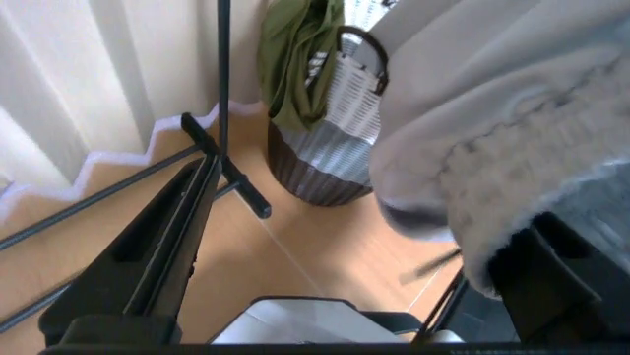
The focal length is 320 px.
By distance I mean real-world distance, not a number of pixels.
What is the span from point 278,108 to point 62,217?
1.883 ft

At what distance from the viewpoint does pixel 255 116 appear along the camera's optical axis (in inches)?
42.07

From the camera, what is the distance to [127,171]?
0.854 meters

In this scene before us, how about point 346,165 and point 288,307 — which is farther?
point 346,165

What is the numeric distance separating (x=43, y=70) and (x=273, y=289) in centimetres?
67.4

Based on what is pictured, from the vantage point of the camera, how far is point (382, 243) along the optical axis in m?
0.948

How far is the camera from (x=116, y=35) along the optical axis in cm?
65.9

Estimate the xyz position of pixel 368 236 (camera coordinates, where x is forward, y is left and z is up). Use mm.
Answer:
(948, -166, -180)

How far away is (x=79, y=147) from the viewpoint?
2.625ft

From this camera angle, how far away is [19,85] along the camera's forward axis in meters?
0.603

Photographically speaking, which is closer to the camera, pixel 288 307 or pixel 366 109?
pixel 288 307

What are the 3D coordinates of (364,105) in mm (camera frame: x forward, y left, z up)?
(628, -102, 137)

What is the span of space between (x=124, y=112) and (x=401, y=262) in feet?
2.724

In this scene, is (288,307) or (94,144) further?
(94,144)

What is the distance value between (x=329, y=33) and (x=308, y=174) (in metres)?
0.392

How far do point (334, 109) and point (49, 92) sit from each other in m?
0.596

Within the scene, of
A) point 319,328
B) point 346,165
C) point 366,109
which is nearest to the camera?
point 319,328

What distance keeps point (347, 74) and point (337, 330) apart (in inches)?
17.32

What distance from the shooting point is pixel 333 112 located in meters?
0.667

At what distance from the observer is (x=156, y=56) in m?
0.785

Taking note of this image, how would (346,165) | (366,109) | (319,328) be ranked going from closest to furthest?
(319,328) → (366,109) → (346,165)

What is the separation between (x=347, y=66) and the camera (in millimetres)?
587

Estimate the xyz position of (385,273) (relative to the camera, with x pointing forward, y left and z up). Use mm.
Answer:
(899, -205, -277)
